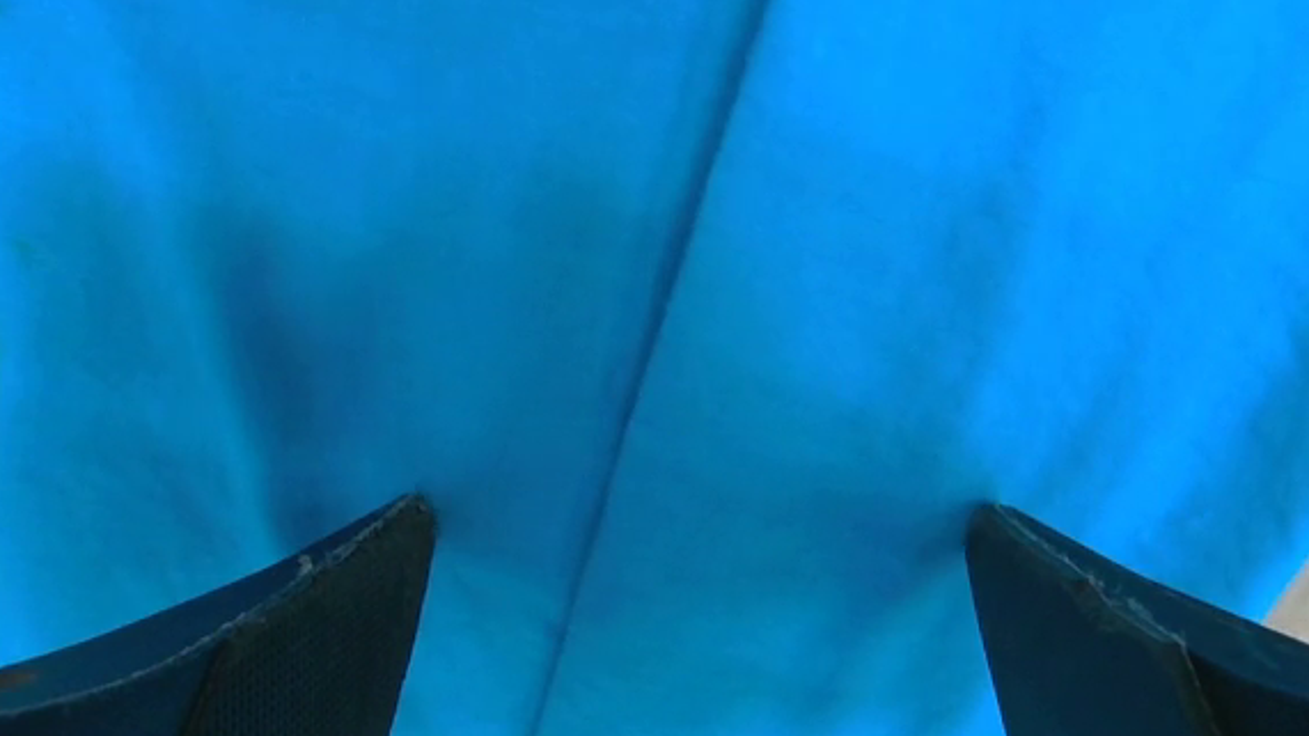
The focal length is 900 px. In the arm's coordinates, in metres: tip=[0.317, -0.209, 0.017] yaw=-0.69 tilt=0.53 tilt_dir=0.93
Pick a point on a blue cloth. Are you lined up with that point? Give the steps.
Blue cloth: at (714, 216)
Where the gripper would land: (708, 514)
Gap right in the image ≈ 0.001 m
Gap up in the image ≈ 0.049 m
Image right, in the arm's axes = (cos(yaw), sin(yaw)) = (cos(-0.69), sin(-0.69)) = (0.771, -0.637)
Image up, in the arm's axes = (-sin(yaw), cos(yaw)) = (0.637, 0.771)
Move = gap right * image right + gap up * image up = 0.001 * (0.771, -0.637) + 0.049 * (0.637, 0.771) = (0.032, 0.037) m
Target = tip + move = (0.317, -0.209) + (0.032, 0.037) = (0.349, -0.172) m
Distance to move = sqrt(0.032^2 + 0.037^2) = 0.049 m
Lined up (within 0.02 m)? 0.049 >= 0.02, so no
